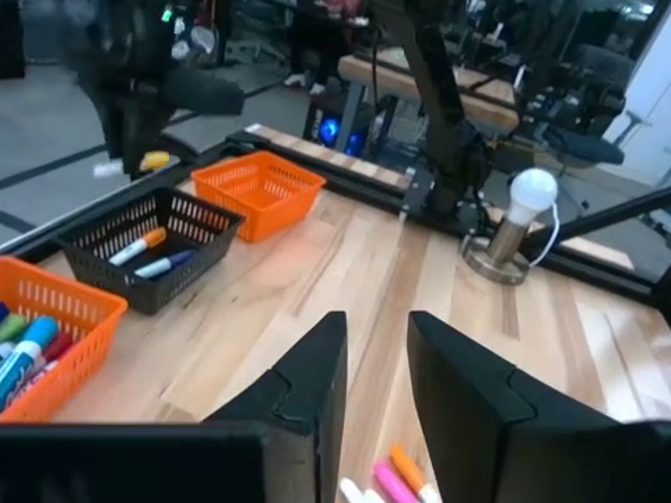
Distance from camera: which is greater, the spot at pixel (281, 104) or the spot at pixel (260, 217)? The spot at pixel (281, 104).
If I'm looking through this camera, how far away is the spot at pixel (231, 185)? ~618 millimetres.
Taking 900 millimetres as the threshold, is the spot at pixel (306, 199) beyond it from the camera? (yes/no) No.
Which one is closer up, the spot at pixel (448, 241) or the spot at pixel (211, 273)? The spot at pixel (211, 273).
